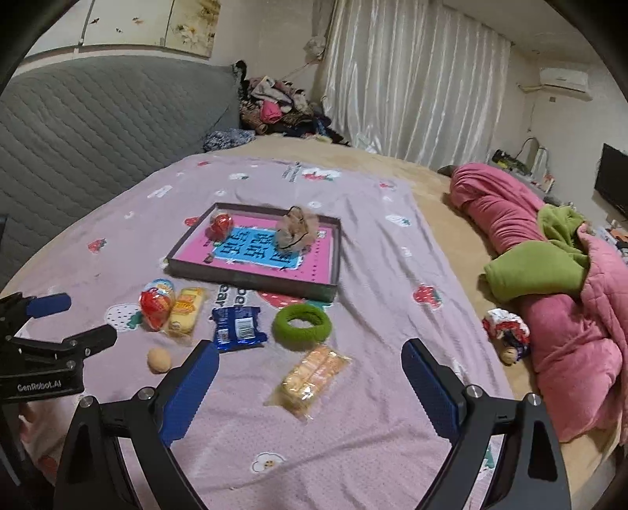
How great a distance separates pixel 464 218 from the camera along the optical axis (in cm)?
80.2

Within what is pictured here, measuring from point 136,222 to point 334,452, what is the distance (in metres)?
0.62

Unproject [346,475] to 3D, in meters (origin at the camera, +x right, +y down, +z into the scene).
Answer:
(0.036, 0.205, 0.180)

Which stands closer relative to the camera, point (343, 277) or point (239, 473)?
point (239, 473)

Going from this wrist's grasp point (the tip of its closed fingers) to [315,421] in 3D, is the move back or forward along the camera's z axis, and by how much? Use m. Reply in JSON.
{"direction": "forward", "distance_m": 0.098}

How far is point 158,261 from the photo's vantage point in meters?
0.40

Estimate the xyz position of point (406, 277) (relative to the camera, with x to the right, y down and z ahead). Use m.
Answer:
(0.186, 0.006, 0.449)

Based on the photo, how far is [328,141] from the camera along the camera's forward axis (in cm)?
178.4

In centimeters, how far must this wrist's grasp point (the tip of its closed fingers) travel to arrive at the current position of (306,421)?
15.5

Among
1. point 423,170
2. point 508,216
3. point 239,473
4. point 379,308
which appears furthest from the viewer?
point 423,170

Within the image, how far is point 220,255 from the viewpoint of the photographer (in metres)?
0.44

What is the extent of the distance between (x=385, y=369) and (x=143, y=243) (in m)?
0.51

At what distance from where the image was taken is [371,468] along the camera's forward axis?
0.19m

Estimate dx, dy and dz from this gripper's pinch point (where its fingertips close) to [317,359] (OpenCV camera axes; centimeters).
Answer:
(0.5, 6.1, 13.5)

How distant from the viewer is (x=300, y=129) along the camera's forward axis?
1.72 meters

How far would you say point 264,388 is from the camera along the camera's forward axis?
24.9cm

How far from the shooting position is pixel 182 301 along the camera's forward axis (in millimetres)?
303

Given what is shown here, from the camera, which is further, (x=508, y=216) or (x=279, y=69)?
(x=279, y=69)

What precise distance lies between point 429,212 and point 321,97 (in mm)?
2139

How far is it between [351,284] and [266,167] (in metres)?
0.65

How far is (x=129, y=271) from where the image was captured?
35.7cm

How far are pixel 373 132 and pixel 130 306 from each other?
103.58 inches

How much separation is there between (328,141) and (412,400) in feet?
6.53

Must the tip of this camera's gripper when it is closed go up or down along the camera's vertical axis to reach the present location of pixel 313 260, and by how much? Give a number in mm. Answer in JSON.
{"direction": "up", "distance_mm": 63}

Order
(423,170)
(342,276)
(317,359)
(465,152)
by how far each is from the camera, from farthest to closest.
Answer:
(465,152) → (423,170) → (342,276) → (317,359)

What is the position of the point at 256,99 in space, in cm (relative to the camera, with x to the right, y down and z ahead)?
(-45.0, -142.8, 154.5)

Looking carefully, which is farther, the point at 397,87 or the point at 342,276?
the point at 397,87
